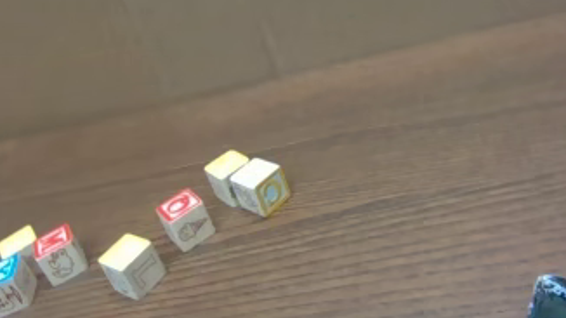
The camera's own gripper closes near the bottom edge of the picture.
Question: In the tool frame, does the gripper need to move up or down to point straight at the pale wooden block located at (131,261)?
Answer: down

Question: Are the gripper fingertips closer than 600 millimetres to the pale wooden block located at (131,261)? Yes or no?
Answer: yes

